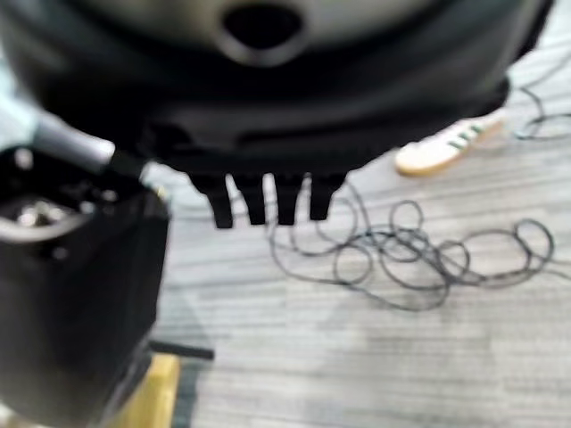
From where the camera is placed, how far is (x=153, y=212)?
0.270ft

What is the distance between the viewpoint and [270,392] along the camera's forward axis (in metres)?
0.57

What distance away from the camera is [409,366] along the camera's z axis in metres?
0.49

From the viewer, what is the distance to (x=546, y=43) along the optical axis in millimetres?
648

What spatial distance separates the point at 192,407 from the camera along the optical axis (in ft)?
2.06

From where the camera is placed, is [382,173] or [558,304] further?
[382,173]

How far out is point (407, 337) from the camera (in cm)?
51.3

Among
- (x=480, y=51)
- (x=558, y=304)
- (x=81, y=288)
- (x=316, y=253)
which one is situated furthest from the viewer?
(x=316, y=253)

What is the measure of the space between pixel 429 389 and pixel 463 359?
7.8cm

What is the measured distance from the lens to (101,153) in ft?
0.21

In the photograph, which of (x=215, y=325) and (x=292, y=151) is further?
(x=215, y=325)

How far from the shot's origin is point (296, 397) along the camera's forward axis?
0.55 metres

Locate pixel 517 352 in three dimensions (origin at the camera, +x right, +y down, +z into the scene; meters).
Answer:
(0.387, 0.214, 0.433)

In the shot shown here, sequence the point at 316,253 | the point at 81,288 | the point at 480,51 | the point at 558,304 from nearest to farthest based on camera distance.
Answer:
the point at 480,51
the point at 81,288
the point at 558,304
the point at 316,253

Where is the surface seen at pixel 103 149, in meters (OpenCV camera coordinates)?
(-0.043, -0.018, 0.065)

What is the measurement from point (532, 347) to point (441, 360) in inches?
5.48

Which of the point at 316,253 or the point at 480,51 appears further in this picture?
the point at 316,253

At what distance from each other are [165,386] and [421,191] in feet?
2.33

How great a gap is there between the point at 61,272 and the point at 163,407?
0.64 meters

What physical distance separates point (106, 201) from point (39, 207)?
0.50 inches

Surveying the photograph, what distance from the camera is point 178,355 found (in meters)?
0.55

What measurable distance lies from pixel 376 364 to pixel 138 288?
0.55 m

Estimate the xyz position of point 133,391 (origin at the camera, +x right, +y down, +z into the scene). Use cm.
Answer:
(-6.8, 7.8, 12.4)
